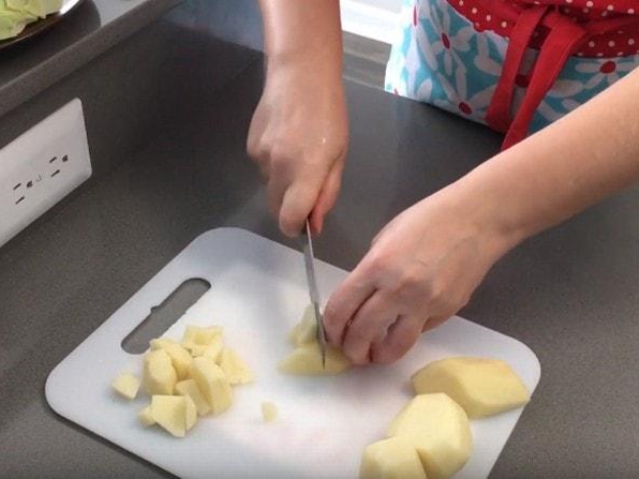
the red apron tie at (541, 66) depth = 1300mm
depth to the kitchen knife = 1132mm
distance camera to the white outlet cover = 1177mm
depth of the surface at (109, 230) = 1237mm
